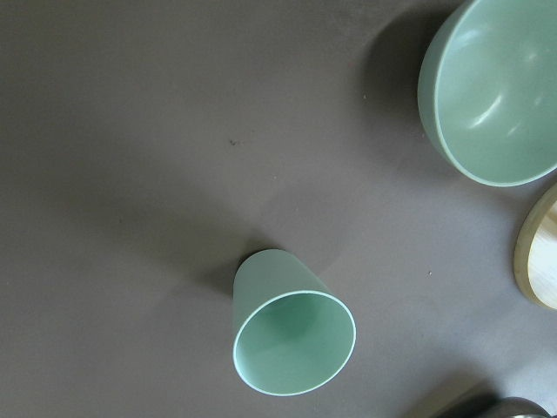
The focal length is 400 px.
What depth would a depth sensor at the camera report for pixel (126, 83)? (in mm) A rough figure will do.
240
What depth would a depth sensor at the camera report for pixel (438, 259)? (in mm) A rough figure will do.
335
What depth would a depth sensor at the camera report for pixel (319, 262)? (in mm) A rough figure will do.
314
What depth would a depth sensor at the camera report for pixel (351, 110)? (in mm) A rough figure will do.
272
What depth would a depth sensor at the camera report for pixel (495, 380)? (in mm) A rough figure will do.
409
What depth would a depth sensor at the camera report for pixel (188, 61)? (in mm) A rough figure will do.
241
Distance of pixel (247, 188) from the lens? (in mm) A rough figure will do.
279
